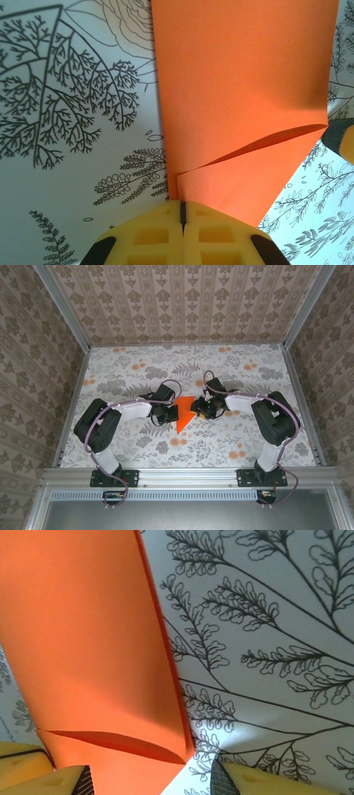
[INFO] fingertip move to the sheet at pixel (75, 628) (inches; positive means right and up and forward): -1.0, 1.4, 1.3
